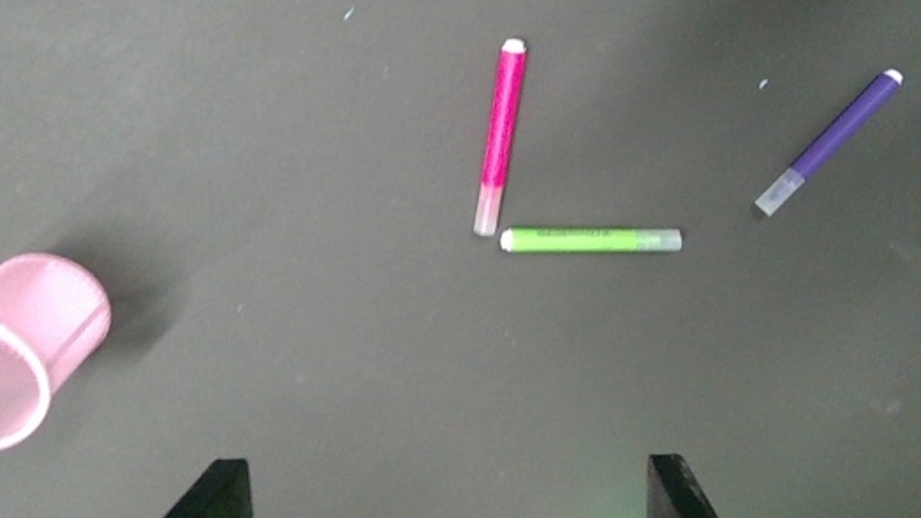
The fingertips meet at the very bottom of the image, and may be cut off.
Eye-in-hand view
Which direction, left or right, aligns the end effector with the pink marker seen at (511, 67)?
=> To line up with the pink marker seen at (511, 67), the gripper must shift right.
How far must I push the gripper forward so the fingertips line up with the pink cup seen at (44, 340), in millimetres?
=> Counting only the direction the gripper points, the pink cup seen at (44, 340) is ahead of the jaw tips by 233 mm.
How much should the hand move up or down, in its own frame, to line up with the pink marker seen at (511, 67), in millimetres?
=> For the arm to point straight at the pink marker seen at (511, 67), its up/down shift in the gripper's frame is 151 mm up.
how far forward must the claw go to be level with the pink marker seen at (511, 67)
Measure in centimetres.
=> The along-axis distance from the fingertips to the pink marker seen at (511, 67) works out to 29.3 cm.
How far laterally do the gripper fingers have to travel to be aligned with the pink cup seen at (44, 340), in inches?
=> To line the gripper up with the pink cup seen at (44, 340), it needs to move 10.1 in left.
